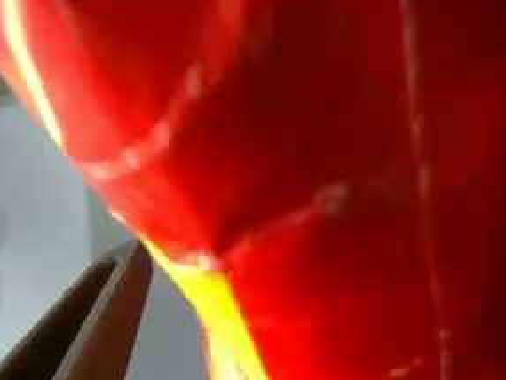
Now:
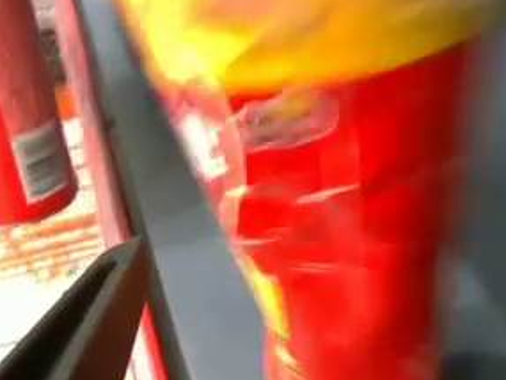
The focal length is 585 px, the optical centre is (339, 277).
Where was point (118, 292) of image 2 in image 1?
on the gripper
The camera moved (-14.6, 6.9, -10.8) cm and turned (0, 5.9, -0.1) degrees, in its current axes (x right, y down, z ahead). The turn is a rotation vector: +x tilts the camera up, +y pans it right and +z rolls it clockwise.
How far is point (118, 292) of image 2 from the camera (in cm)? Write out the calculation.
Same point in image 1: it moves with the camera, so can't triangulate
Depth by eye ≈ 10.6 cm
